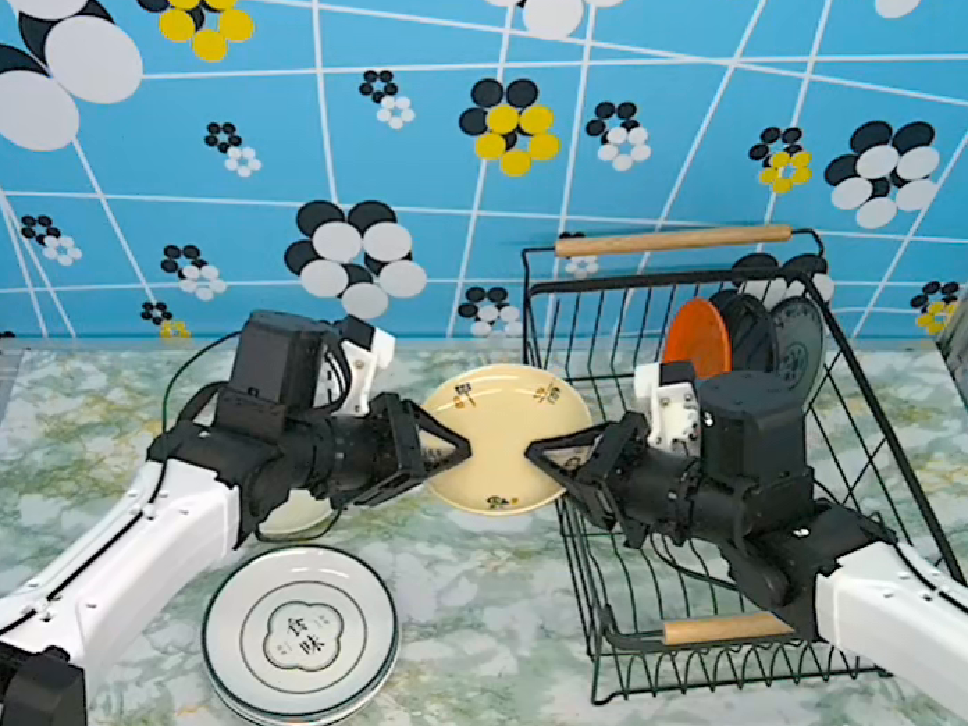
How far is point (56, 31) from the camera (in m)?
0.96
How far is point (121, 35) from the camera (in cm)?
97.1
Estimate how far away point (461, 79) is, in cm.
101.2
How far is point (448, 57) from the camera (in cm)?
98.1
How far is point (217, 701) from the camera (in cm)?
92.7
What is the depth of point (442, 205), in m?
1.13
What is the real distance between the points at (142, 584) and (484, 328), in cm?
76.7
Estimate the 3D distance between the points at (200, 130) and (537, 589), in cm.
58.1
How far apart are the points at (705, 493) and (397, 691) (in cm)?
36.9
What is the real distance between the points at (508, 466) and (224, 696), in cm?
32.7
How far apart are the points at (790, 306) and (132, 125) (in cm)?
71.7
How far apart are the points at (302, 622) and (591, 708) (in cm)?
27.8
